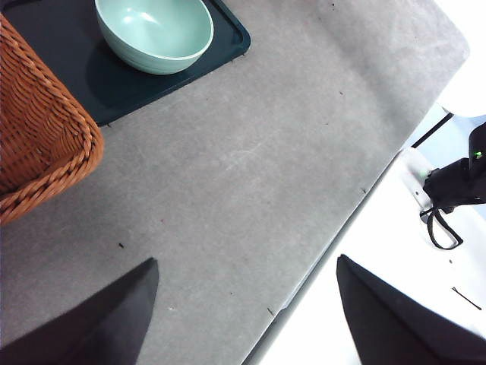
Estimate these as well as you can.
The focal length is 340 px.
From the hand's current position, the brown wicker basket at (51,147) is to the left.
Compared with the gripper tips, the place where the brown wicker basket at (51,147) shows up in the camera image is higher.
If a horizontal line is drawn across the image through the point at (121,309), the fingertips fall above it.
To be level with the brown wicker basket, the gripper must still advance 7.1 inches.
